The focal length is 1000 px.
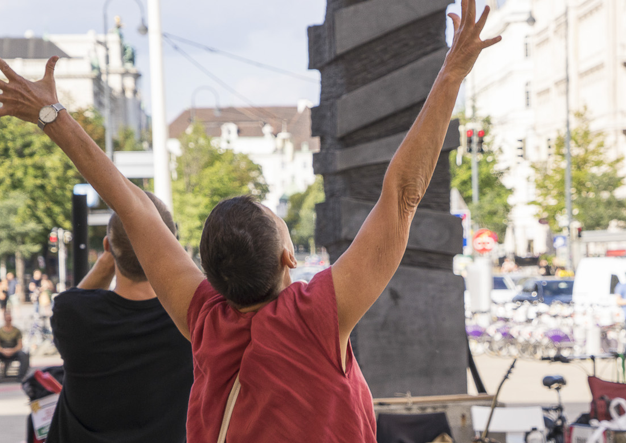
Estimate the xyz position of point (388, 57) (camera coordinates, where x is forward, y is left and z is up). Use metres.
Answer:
(6.67, -0.51, 1.09)

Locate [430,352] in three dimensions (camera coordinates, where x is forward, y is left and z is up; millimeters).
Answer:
(6649, -790, -878)

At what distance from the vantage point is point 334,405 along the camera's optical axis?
6.62ft

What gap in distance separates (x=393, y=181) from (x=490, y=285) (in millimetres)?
21587

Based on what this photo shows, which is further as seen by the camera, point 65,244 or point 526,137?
point 526,137

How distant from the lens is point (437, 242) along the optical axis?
6752 millimetres

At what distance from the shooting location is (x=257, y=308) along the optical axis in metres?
2.17

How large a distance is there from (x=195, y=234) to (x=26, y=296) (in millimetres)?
15076

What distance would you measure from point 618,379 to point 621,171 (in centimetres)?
5647

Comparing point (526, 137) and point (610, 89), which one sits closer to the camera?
point (610, 89)

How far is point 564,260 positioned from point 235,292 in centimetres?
5058

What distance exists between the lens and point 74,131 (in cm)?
239

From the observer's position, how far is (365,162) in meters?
6.69

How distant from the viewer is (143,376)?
3099 millimetres

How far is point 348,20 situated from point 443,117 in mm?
4521

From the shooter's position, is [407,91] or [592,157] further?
[592,157]

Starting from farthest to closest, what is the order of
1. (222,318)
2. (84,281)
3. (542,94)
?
1. (542,94)
2. (84,281)
3. (222,318)

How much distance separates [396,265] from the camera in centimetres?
210

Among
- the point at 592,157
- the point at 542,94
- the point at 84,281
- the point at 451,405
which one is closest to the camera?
the point at 84,281

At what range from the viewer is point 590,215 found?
50.0m

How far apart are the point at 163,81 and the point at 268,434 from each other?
14.9m

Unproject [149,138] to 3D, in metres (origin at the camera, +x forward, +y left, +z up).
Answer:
(70.01, 11.39, 5.75)

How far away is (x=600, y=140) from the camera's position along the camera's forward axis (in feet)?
189
